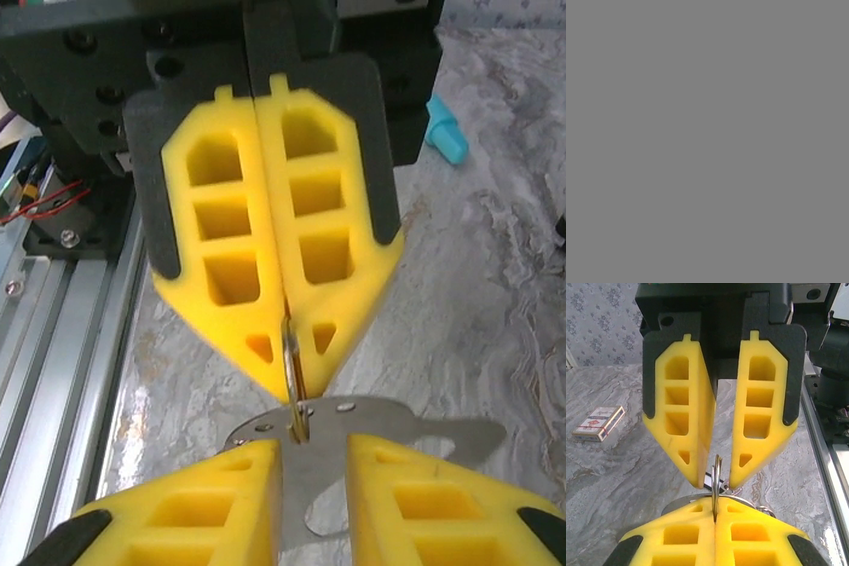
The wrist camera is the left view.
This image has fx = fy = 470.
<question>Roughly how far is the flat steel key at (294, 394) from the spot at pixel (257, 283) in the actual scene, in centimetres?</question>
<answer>approximately 2.5 cm</answer>
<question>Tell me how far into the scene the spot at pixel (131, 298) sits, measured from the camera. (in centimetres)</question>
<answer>approximately 33.9 cm</answer>
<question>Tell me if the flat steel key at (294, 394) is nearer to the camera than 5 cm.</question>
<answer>no</answer>
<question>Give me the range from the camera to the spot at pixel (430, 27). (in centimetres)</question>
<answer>approximately 12.1 cm</answer>
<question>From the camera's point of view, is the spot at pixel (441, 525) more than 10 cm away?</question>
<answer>no</answer>
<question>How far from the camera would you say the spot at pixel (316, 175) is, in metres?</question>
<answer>approximately 0.093 m</answer>
